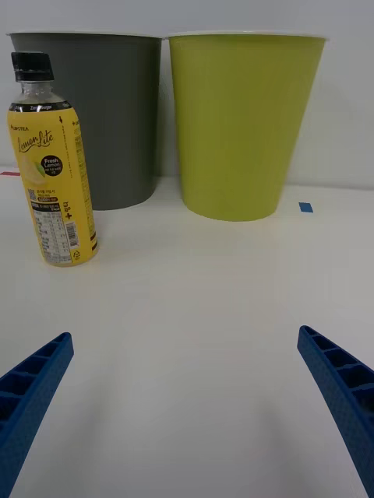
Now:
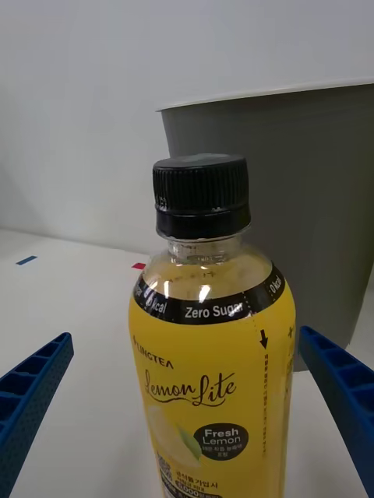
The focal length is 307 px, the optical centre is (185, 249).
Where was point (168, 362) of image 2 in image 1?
[26, 127]
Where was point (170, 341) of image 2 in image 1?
[25, 118]
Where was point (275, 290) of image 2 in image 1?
[65, 106]
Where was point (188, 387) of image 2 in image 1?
[35, 138]
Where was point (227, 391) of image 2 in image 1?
[50, 139]
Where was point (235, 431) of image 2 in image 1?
[56, 160]
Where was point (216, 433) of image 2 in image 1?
[49, 161]
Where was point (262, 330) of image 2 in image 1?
[59, 116]
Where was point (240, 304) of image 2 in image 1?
[50, 106]
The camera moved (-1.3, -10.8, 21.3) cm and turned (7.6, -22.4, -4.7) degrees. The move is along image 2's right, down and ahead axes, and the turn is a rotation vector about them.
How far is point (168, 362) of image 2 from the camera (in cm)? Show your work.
Same point in image 1: (26, 127)
Lens distortion: small
Corrected for the turn = (26, 127) rotated by (-7.6, 22.4, 4.7) degrees = (169, 176)
Shift in y = 176 - 362 = -186 px
Pixels from centre = 176 - 249 = -73 px
Depth = (focal length · move down - pixels from centre · move ahead) / shift = (307 · (-10.8) - (-73) · 21.3) / (-186) = (-3315.6 - (-1554.9)) / (-186) = -1760.7 / (-186) = 9.5 cm
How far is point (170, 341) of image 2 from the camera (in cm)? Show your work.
Same point in image 1: (25, 118)
Lens distortion: small
Corrected for the turn = (25, 118) rotated by (-7.6, 22.4, 4.7) degrees = (169, 169)
Shift in y = 169 - 341 = -172 px
Pixels from centre = 169 - 249 = -80 px
Depth = (focal length · move down - pixels from centre · move ahead) / shift = (307 · (-10.8) - (-80) · 21.3) / (-172) = (-3315.6 - (-1704)) / (-172) = -1611.6 / (-172) = 9.4 cm
